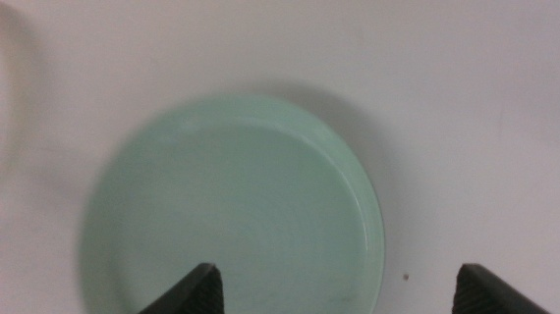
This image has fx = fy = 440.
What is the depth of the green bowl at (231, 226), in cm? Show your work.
Real size ≈ 19.3 cm
Edge pixels: (84, 223), (382, 223)
Size in the image = 382 − 84 = 298 px
Depth = focal length × real size / size in the image = 440 × 19.3 / 298 = 28.5 cm
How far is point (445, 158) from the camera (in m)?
0.28
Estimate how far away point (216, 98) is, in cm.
29.5
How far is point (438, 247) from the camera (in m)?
0.27
